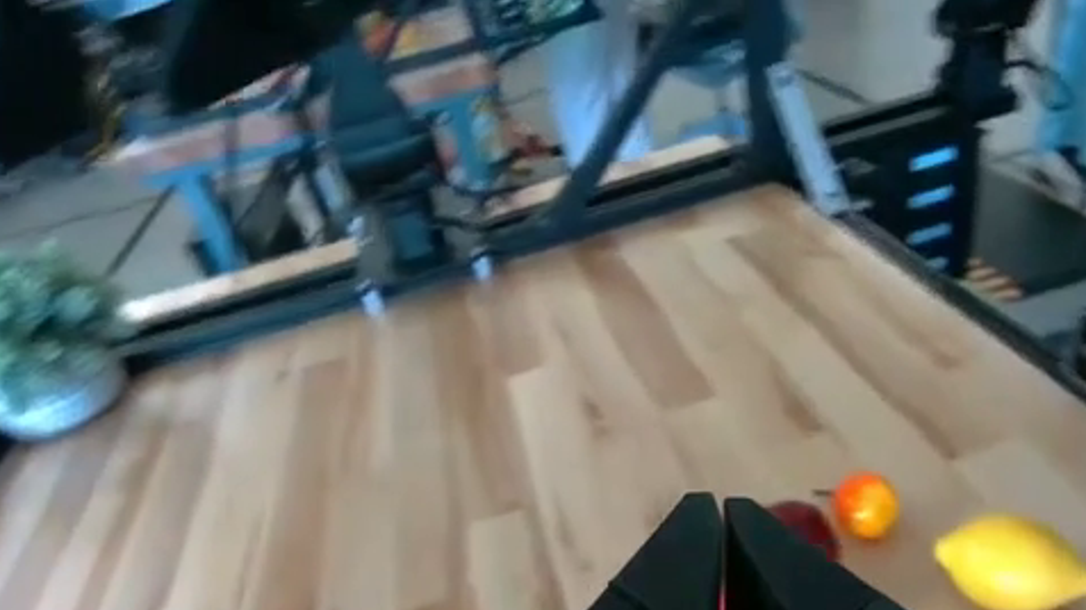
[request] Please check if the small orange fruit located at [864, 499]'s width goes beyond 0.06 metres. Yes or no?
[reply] no
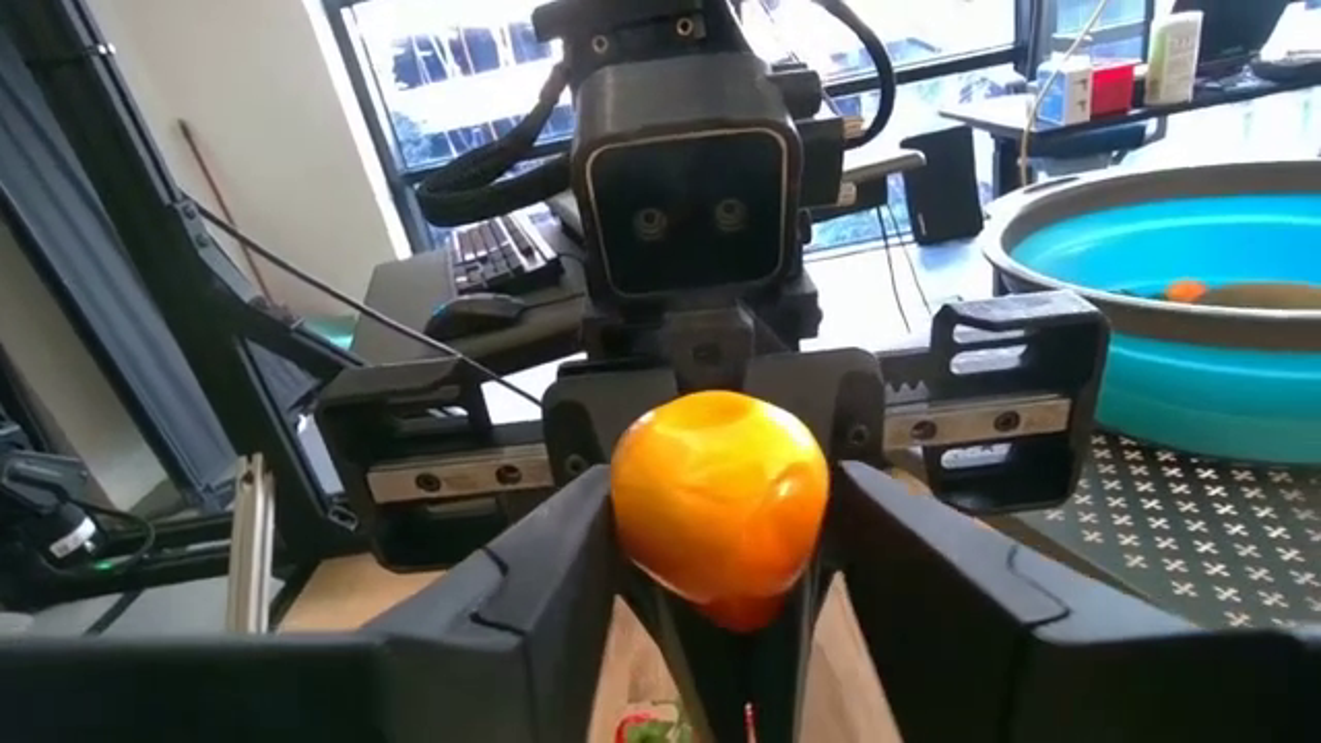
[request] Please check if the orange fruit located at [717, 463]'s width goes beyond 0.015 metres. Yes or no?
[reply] yes
